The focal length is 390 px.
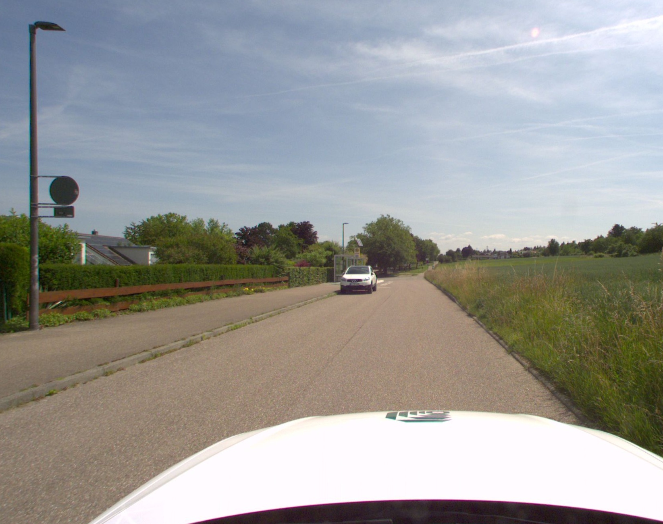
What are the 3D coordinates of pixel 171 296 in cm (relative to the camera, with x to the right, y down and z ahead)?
(-503, 111, 1431)

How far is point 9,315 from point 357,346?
714 cm

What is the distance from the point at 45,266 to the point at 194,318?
10.7 feet

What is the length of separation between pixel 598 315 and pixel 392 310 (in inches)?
358

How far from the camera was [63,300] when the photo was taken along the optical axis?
34.3ft

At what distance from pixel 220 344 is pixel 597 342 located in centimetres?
674

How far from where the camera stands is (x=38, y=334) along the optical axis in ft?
29.2

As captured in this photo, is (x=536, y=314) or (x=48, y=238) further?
(x=48, y=238)

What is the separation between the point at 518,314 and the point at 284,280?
19612mm

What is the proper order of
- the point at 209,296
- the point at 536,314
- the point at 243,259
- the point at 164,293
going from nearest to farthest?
the point at 536,314 → the point at 164,293 → the point at 209,296 → the point at 243,259

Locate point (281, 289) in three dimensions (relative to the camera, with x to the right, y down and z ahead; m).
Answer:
(-2.57, 1.59, 23.72)

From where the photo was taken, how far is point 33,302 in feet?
30.7

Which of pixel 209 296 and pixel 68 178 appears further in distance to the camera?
pixel 209 296

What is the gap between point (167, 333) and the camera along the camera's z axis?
9.15 m

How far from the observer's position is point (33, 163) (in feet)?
30.8

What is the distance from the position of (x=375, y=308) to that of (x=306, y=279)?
16476mm

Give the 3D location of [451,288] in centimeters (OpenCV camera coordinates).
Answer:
(592, 128, 1833)

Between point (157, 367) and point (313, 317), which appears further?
point (313, 317)

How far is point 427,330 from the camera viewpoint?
8.80 meters

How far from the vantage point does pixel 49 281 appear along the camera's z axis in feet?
34.0

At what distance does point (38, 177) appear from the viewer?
9447mm

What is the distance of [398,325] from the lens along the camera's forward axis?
9.76 metres

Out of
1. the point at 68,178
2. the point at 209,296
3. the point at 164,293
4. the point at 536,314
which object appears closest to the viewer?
the point at 536,314
